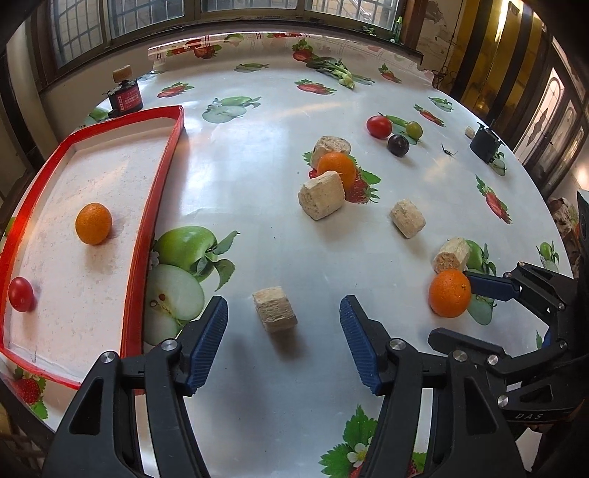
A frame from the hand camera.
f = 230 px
Question: In image coordinates where x increases rightward, what sign, positive or negative, does the horizontal displacement from the dark round fruit at x=397, y=145 to the small tan block at x=272, y=306 have?
Answer: negative

Question: Viewing this photo upside down, on which side of the red tomato at x=379, y=127 does the small tan block at x=272, y=306 appear: right or left?
Answer: right

Question: If the camera were focused on the small tan block at x=272, y=306, would switching to the dark round fruit at x=397, y=145 mean focusing nearer?
Answer: no

